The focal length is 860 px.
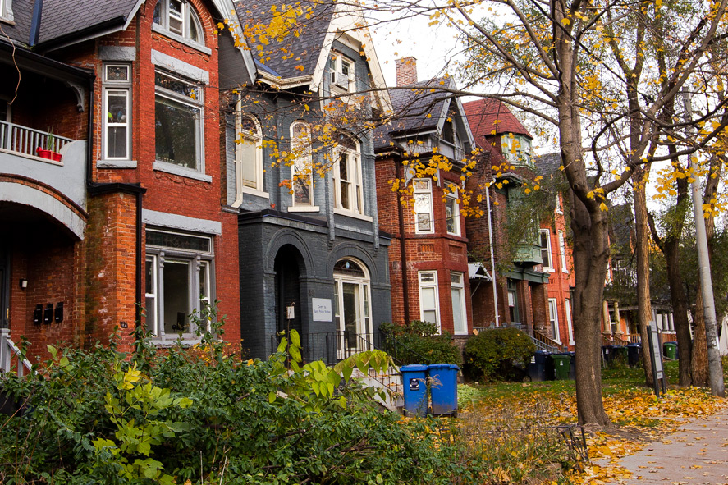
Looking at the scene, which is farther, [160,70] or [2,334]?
[160,70]

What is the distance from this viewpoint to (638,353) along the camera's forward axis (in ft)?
117

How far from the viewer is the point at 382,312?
25.4 metres

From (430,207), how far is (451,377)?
13.4 meters

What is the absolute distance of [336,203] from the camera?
24.0 m

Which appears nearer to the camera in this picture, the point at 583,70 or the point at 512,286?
the point at 583,70

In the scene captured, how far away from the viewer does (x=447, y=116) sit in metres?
30.2

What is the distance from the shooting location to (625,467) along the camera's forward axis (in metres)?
10.7

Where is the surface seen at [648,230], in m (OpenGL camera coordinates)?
(9.11, 0.45, -28.19)

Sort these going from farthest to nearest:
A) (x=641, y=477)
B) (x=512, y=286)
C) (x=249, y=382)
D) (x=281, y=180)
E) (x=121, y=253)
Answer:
(x=512, y=286) > (x=281, y=180) > (x=121, y=253) > (x=641, y=477) > (x=249, y=382)

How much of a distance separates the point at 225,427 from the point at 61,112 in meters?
12.9

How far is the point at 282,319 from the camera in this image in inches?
882

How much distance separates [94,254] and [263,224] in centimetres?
513

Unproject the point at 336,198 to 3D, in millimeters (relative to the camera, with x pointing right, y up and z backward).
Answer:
(-797, 1261, -24004)

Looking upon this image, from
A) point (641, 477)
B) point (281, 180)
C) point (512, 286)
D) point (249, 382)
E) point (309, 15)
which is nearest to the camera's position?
point (249, 382)

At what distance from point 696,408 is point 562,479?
379 inches

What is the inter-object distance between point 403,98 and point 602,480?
70.2 ft

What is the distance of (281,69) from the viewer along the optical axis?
22966mm

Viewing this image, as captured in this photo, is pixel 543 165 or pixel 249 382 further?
pixel 543 165

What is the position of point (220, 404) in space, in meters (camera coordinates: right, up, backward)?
(-0.94, -1.04, -5.70)

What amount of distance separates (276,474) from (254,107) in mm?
16631

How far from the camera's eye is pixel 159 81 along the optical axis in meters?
18.0

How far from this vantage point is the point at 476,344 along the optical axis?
2738 centimetres
